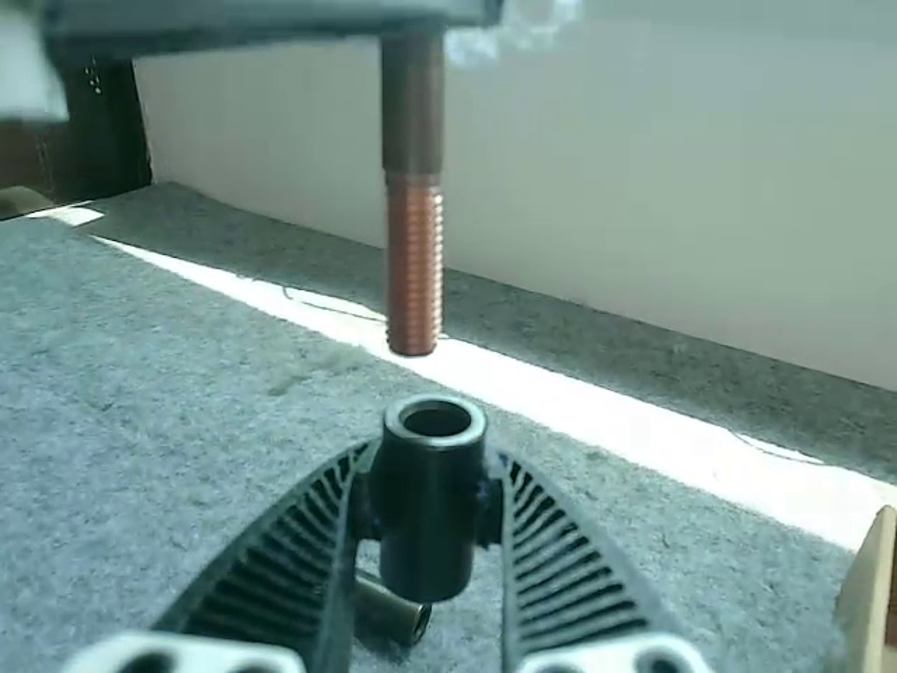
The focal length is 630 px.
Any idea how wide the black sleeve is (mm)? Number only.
21

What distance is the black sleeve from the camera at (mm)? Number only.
108

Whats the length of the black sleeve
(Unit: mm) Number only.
38

